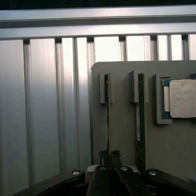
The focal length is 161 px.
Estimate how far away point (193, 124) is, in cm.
19.4
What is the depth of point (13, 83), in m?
0.200
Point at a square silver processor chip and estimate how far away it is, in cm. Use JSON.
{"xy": [183, 98], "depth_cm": 18.0}
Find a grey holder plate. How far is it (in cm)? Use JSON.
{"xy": [122, 135], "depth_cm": 19.3}
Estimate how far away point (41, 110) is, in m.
0.200
